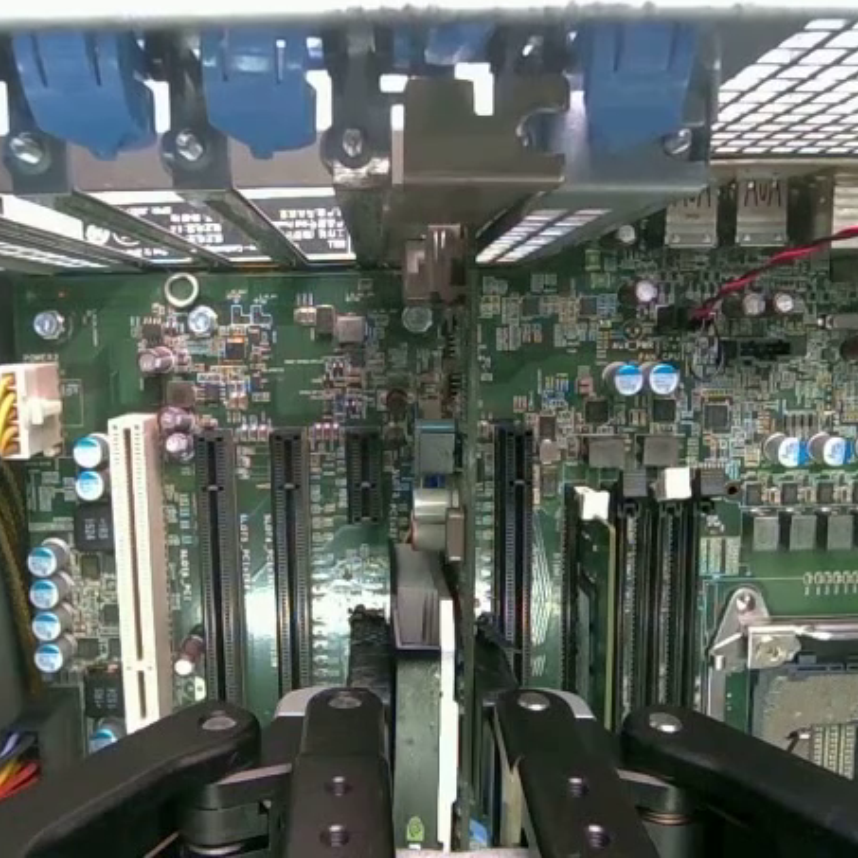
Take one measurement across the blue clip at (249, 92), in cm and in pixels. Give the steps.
Actual span: about 1.2 cm
Opposite edges: (206, 96), (313, 87)
Span in pixels = sqrt((313 - 206)^2 + (96 - 87)^2) = 107 px
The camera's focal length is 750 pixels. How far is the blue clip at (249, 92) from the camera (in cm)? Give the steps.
Depth = focal length * actual span / span in pixels = 750 * 1.2 / 107 = 8.4 cm
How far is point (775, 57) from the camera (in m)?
0.105
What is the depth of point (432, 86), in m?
0.091
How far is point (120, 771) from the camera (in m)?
0.086
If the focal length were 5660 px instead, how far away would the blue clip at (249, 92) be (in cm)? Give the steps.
Depth = focal length * actual span / span in pixels = 5660 * 1.2 / 107 = 63.5 cm
